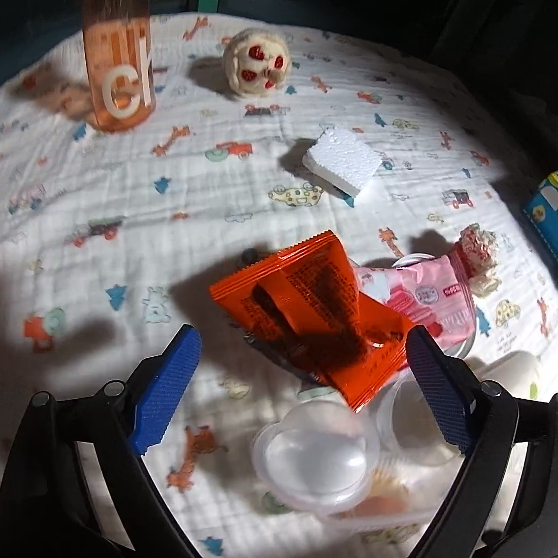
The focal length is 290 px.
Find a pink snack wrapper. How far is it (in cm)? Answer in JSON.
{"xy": [431, 293], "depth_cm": 20.0}
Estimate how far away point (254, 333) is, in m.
0.14
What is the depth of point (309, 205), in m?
0.25
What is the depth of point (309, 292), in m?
0.15
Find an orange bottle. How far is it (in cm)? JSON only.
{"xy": [125, 33], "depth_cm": 16.6}
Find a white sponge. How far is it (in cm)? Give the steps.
Location: (340, 159)
Edge pixels: (317, 140), (369, 179)
Apparent size = sqrt((369 - 317)**2 + (179 - 140)**2) = 65 px
Actual size ~ 5.9 cm
Depth = focal length * actual size / apparent size = 290 * 5.9 / 65 = 26.3 cm
